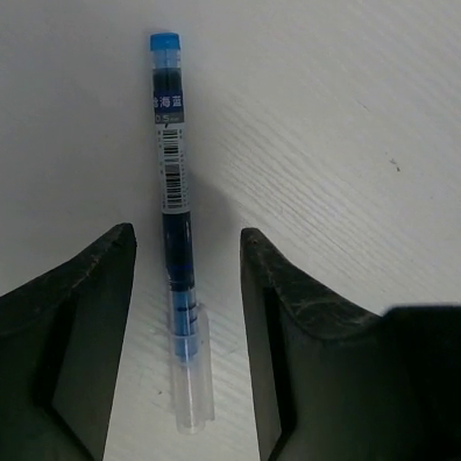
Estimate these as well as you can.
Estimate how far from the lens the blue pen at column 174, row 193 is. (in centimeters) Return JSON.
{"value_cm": 15.2}
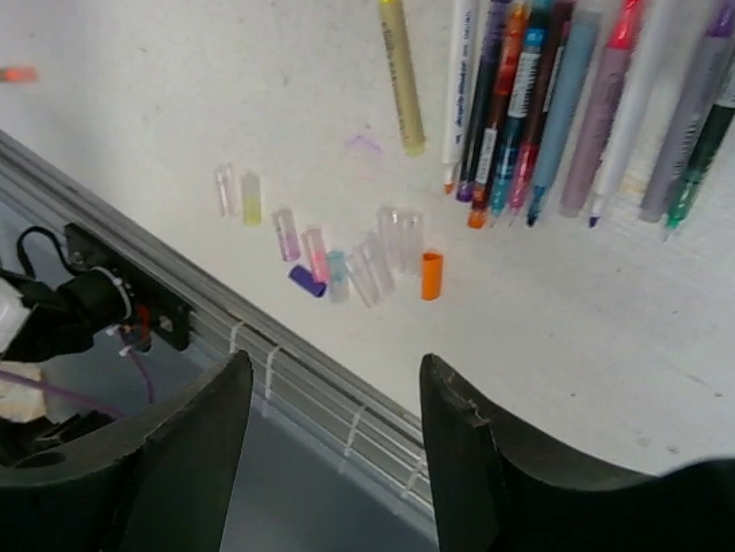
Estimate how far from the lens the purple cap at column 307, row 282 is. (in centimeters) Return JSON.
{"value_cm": 40.7}
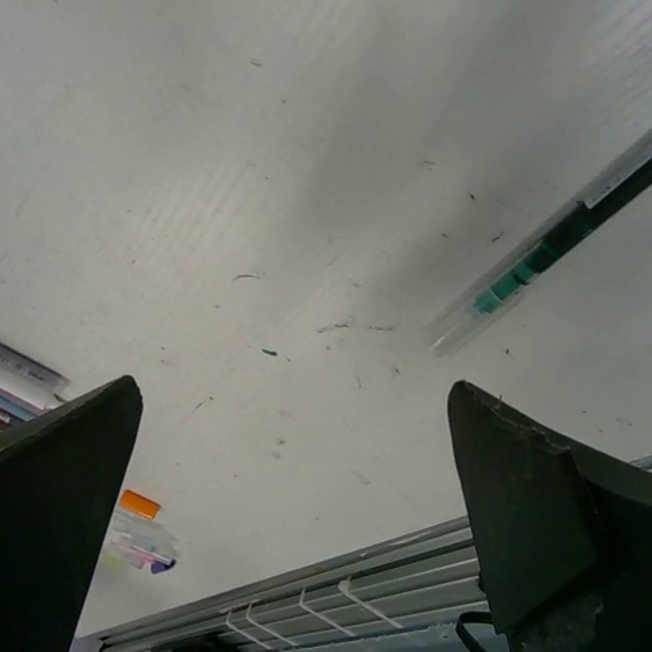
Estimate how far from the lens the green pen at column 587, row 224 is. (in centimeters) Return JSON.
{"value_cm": 17.2}
